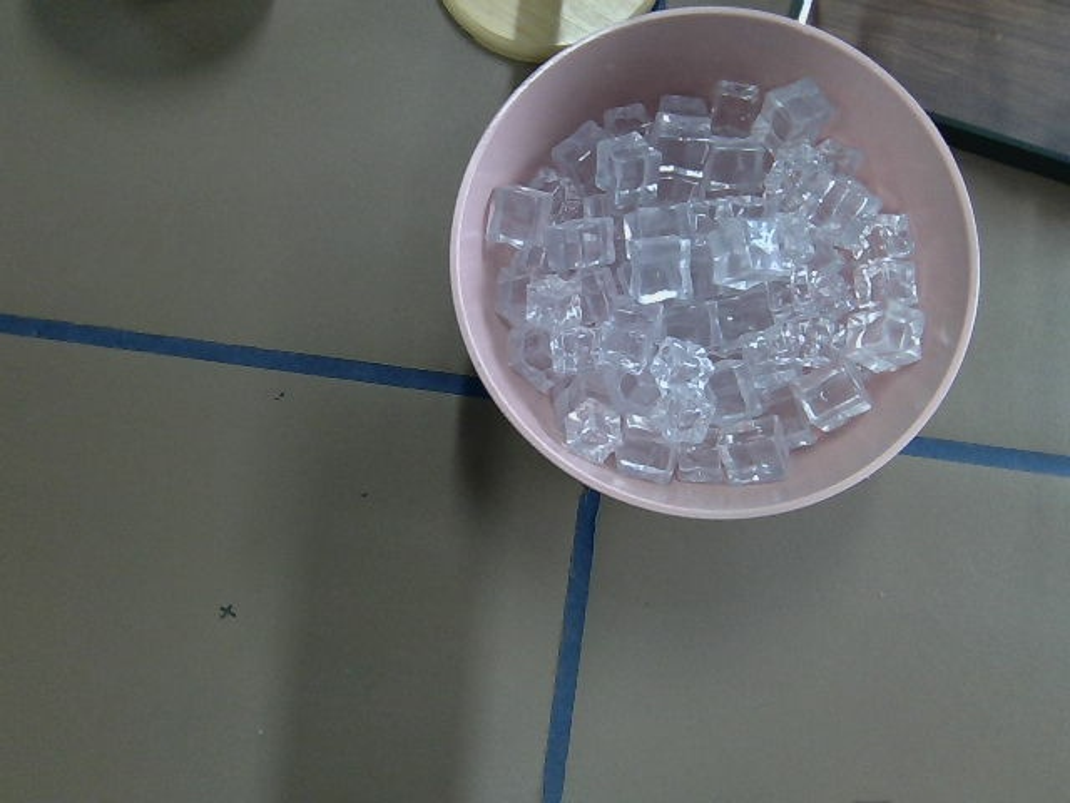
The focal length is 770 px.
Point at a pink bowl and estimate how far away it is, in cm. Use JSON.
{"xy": [659, 54], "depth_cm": 32.2}
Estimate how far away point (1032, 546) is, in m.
0.38
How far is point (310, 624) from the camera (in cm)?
37.2
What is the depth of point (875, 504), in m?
0.38
